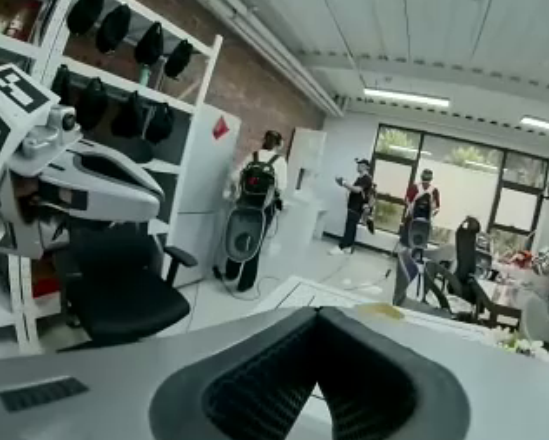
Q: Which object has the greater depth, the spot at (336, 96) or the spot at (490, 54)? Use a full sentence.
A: Depth comparison of the spot at (336, 96) and the spot at (490, 54): the farther is the spot at (336, 96).
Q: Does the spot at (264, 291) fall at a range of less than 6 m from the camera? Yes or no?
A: Yes.
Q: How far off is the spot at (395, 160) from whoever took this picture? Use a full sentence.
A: The spot at (395, 160) appears at a camera distance of 4.52 m.
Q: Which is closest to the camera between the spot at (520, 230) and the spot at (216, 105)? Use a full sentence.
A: From the camera's viewpoint, the closer of the spot at (520, 230) and the spot at (216, 105) is the spot at (216, 105).
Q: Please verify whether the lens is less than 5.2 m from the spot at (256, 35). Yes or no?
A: Yes.
